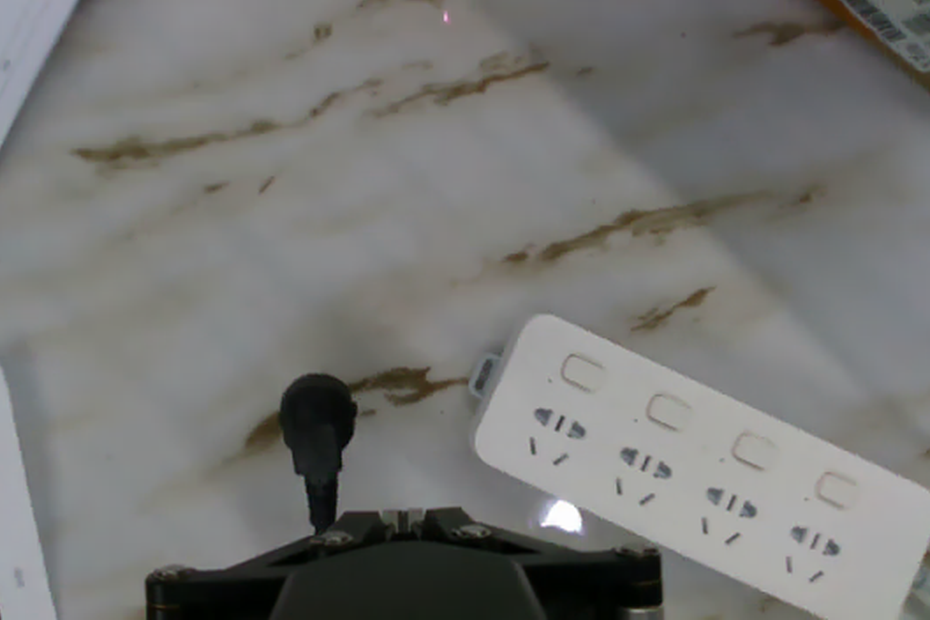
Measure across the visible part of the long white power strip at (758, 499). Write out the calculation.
Actual size ≈ 21.2 cm
Edges: (488, 375), (916, 572)
Size in the image = √((916 - 488)² + (572 - 375)²) = 471 px
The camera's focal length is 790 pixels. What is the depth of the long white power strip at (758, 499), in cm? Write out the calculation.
Depth = focal length · actual size / size in the image = 790 · 21.2 / 471 = 35.6 cm
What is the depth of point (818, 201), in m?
0.39
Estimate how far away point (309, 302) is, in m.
0.38
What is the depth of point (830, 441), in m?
0.39
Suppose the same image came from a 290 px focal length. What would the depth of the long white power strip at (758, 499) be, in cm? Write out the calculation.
Depth = focal length · actual size / size in the image = 290 · 21.2 / 471 = 13.1 cm
